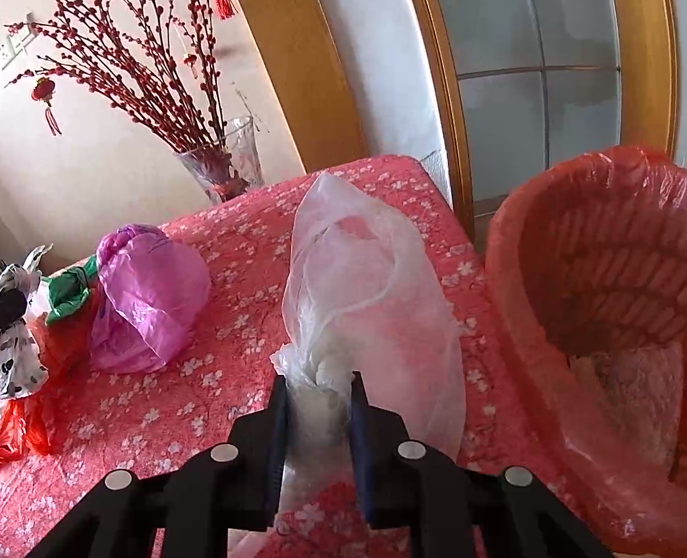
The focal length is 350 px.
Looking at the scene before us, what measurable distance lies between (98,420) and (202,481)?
0.167m

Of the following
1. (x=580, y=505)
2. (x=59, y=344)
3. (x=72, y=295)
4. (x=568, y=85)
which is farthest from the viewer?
(x=568, y=85)

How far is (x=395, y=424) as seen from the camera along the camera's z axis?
89mm

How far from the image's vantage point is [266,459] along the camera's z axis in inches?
2.90

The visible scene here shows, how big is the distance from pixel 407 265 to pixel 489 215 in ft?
4.282

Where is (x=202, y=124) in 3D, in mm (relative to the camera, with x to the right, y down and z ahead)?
(-212, -243, 477)

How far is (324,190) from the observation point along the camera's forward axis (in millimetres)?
160

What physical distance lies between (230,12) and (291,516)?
41.2 cm

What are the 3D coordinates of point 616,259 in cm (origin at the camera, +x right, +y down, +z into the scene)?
(24.8, -2.1, 24.8)

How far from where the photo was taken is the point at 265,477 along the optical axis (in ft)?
0.222

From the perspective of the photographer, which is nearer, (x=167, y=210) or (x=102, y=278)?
(x=102, y=278)

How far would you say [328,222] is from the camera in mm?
150

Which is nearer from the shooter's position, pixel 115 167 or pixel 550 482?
pixel 550 482

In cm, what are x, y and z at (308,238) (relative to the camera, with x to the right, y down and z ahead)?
(-1.4, -1.7, 14.5)

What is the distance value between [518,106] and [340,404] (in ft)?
4.366

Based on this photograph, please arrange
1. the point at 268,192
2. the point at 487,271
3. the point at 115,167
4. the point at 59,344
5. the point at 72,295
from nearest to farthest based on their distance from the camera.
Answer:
the point at 487,271, the point at 59,344, the point at 72,295, the point at 268,192, the point at 115,167

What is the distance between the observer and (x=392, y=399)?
0.108 m

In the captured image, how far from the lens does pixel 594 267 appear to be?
0.253m

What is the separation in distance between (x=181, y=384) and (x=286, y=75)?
28.24 inches

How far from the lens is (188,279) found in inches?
8.41

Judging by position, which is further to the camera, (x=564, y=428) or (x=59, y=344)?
(x=59, y=344)

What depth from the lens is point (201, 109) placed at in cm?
50.2

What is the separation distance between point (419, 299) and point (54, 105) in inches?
40.37
